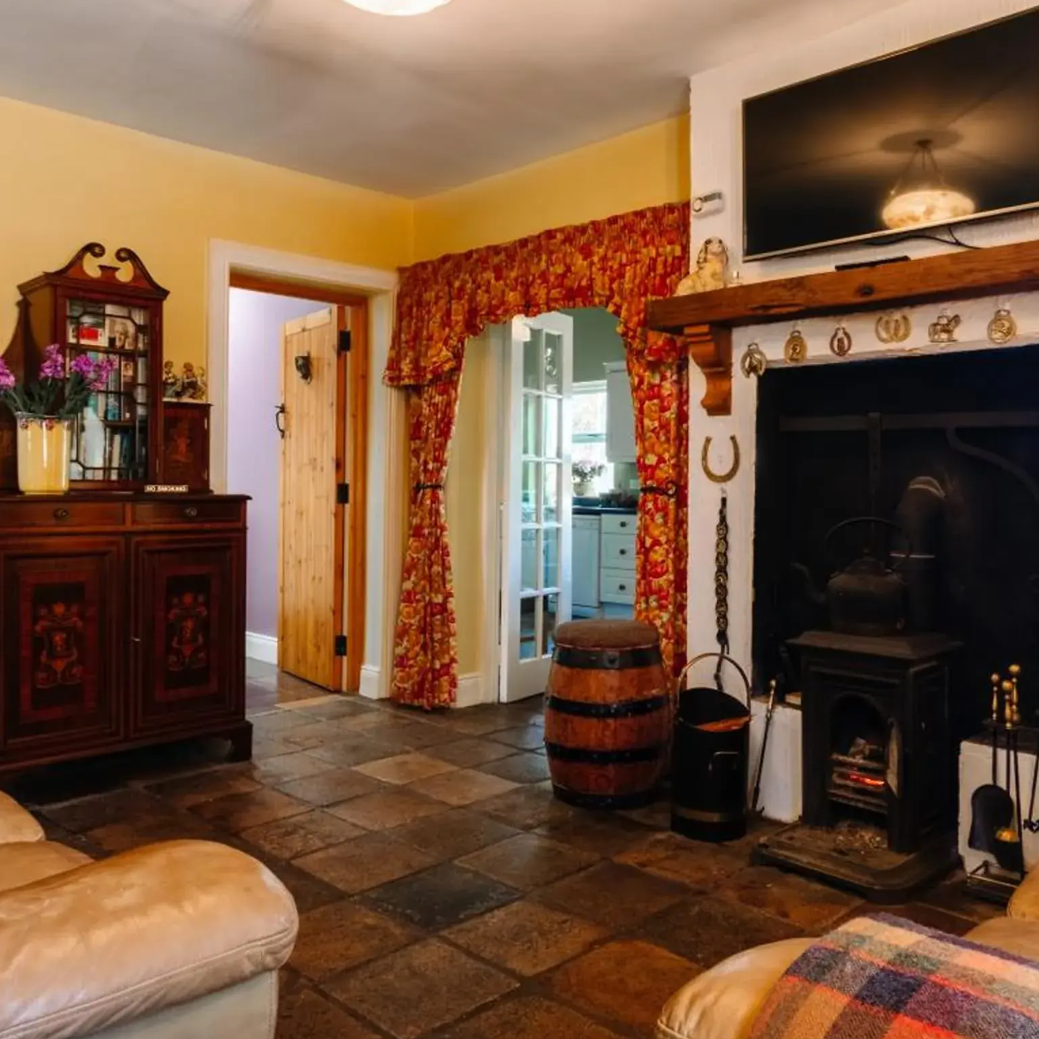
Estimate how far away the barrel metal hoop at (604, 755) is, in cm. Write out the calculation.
Opposite edges: (545, 751), (661, 755)
True size: about 38.8 cm
Apparent size = sqrt((661 - 545)^2 + (755 - 751)^2) = 116 px
Focal length: about 970 px
Depth = focal length * true size / apparent size = 970 * 38.8 / 116 = 324.4 cm
